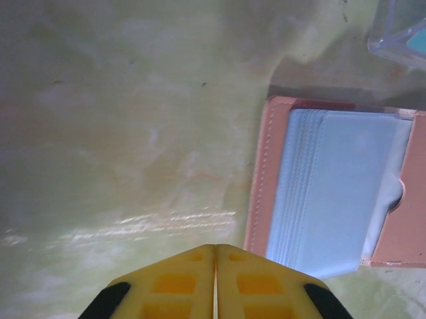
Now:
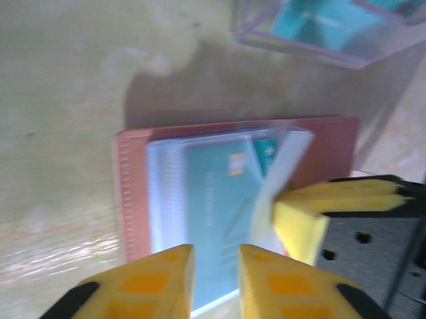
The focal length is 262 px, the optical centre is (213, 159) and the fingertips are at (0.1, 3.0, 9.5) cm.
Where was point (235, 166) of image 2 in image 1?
[358, 143]
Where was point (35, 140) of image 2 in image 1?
[206, 89]
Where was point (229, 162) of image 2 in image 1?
[354, 138]
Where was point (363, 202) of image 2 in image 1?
out of view
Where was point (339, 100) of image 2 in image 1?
out of view
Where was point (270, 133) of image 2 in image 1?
[388, 118]
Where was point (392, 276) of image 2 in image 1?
out of view
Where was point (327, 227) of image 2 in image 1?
out of view
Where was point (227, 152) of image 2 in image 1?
[354, 129]
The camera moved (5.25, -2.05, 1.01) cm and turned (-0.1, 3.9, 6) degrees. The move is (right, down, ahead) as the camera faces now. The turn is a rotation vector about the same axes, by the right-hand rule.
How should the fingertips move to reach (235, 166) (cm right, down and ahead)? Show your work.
Match in image 1: (358, 143)
Lens distortion: small
Corrected for the turn = (358, 143) rotated by (0.1, -3.9, -6) degrees = (333, 129)
Disparity in x = 333 - 235 = 98 px
Pixels from centre = 333 - 213 = 120 px
Depth = (focal length * move right - pixels from centre * move ahead) / disparity = (262 * 5.25 - 120 * 1.01) / 98 = (1375.5 - 121.2) / 98 = 1254.3 / 98 = 12.8 cm
Right of the camera = (x - centre x) * depth / focal length = (235 - 213) * 12.8 / 262 = 1.1 cm
Down from the camera = (y - centre y) * depth / focal length = (166 - 159) * 12.8 / 262 = 0.3 cm
From the fingertips = (right, down, depth) - fingertips = (1.1, 0.3, 12.8) - (0.1, 3.0, 9.5) = (1.0, -2.7, 3.3) cm
Between the fingers? no
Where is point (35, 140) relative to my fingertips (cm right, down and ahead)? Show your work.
Match in image 1: (206, 89)
Lens distortion: small
Corrected for the turn = (206, 89) rotated by (0.1, -3.9, -6) degrees = (181, 90)
Disparity in x = 181 - 35 = 146 px
Pixels from centre = 181 - 213 = -32 px
Depth = (focal length * move right - pixels from centre * move ahead) / disparity = (262 * 5.25 - (-32) * 1.01) / 146 = (1375.5 - (-32.32)) / 146 = 1407.82 / 146 = 9.6 cm
Right of the camera = (x - centre x) * depth / focal length = (35 - 213) * 9.6 / 262 = -6.5 cm
Down from the camera = (y - centre y) * depth / focal length = (140 - 159) * 9.6 / 262 = -0.7 cm
From the fingertips = (right, down, depth) - fingertips = (-6.5, -0.7, 9.6) - (0.1, 3.0, 9.5) = (-6.6, -3.7, 0.1) cm
Between the fingers? no
